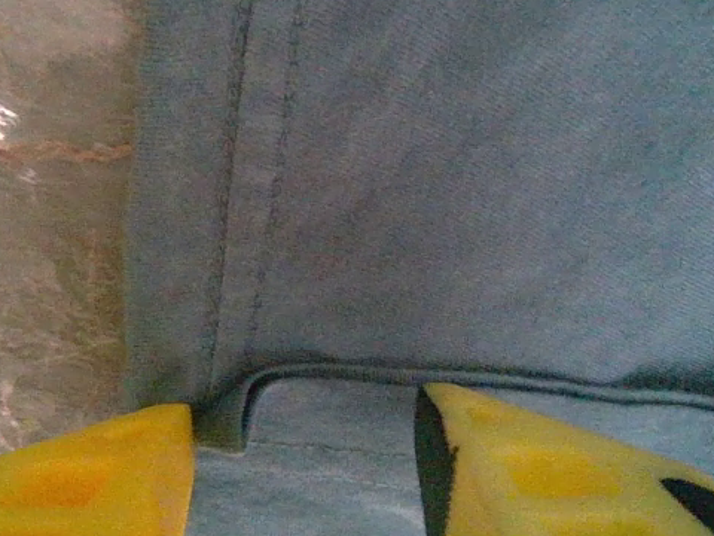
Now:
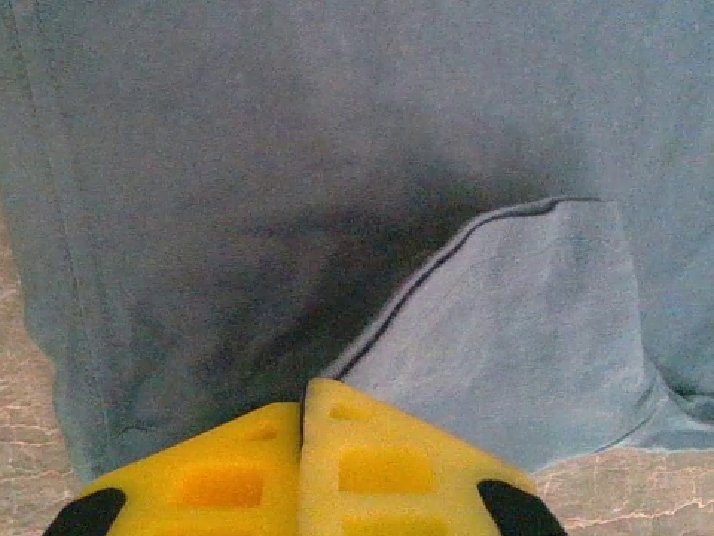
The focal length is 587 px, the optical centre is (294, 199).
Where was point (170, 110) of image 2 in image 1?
[457, 124]
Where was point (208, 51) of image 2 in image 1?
[563, 37]
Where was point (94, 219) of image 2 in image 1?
[270, 266]
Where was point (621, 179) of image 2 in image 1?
out of view
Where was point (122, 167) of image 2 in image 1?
[345, 197]
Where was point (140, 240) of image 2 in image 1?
[329, 312]
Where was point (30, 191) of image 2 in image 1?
[184, 200]
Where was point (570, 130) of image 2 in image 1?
out of view
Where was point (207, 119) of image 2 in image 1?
[509, 153]
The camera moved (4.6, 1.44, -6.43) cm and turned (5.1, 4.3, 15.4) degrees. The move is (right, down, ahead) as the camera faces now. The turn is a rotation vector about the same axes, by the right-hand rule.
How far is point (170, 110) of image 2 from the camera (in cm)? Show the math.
In image 1: (457, 124)
Lens distortion: small
With the camera's turn undone = (457, 124) rotated by (-5.1, -4.3, -15.4) degrees = (391, 143)
Disparity in x = 391 - 170 = 221 px
Pixels from centre = 391 - 294 = 97 px
Depth = (focal length * move right - pixels from centre * move ahead) / disparity = (587 * 4.6 - 97 * (-6.43)) / 221 = (2700.2 - (-623.71)) / 221 = 3323.91 / 221 = 15.0 cm
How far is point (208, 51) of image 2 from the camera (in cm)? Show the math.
In image 1: (563, 37)
Lens distortion: small
With the camera's turn undone = (563, 37) rotated by (-5.1, -4.3, -15.4) degrees = (464, 39)
Disparity in x = 464 - 208 = 256 px
Pixels from centre = 464 - 294 = 170 px
Depth = (focal length * move right - pixels from centre * move ahead) / disparity = (587 * 4.6 - 170 * (-6.43)) / 256 = (2700.2 - (-1093.1)) / 256 = 3793.3 / 256 = 14.8 cm
